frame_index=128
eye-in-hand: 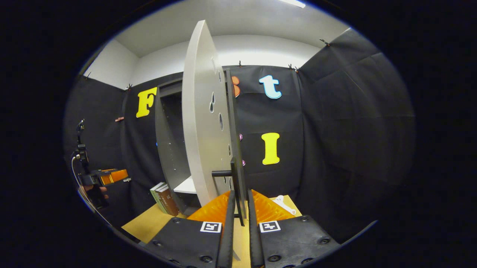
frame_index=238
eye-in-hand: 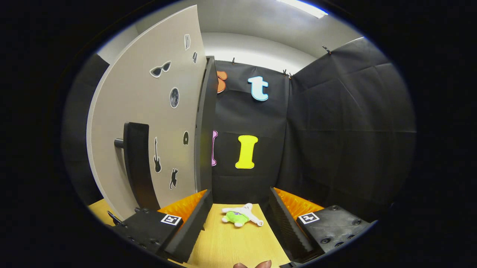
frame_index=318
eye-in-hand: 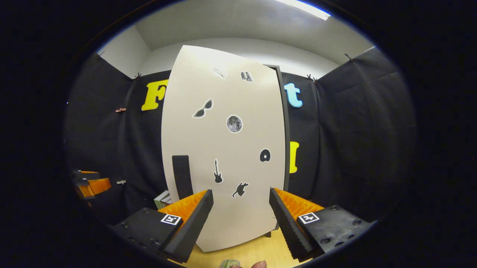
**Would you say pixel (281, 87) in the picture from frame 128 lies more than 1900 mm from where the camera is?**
no

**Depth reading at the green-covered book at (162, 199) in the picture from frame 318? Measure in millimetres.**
464 mm

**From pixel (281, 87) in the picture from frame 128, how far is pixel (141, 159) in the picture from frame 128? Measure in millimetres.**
1614 mm

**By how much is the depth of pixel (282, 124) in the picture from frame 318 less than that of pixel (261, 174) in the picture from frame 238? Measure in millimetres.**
633 mm

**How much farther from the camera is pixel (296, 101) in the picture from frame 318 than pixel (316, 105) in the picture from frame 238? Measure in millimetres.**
262 mm

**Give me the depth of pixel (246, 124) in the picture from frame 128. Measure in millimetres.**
1004 mm

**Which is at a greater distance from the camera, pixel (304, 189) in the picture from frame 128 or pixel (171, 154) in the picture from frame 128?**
pixel (304, 189) in the picture from frame 128

